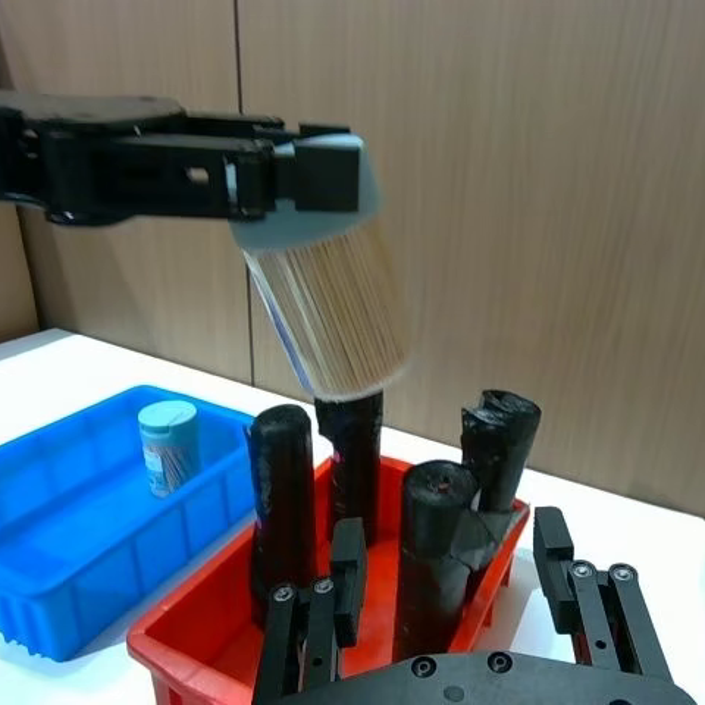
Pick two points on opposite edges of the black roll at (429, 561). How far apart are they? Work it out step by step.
Physical span: about 3.7 cm
Edge pixels: (400, 559), (466, 565)
Span in pixels = sqrt((466 - 400)^2 + (565 - 559)^2) = 66 px
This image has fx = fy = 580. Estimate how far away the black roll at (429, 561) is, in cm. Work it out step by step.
Depth = focal length * physical span / span in pixels = 580 * 3.7 / 66 = 32.5 cm
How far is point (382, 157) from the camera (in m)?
0.589
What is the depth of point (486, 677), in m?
0.103
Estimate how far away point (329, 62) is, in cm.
58.0
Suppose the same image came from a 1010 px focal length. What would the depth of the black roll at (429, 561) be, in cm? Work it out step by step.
Depth = focal length * physical span / span in pixels = 1010 * 3.7 / 66 = 56.6 cm
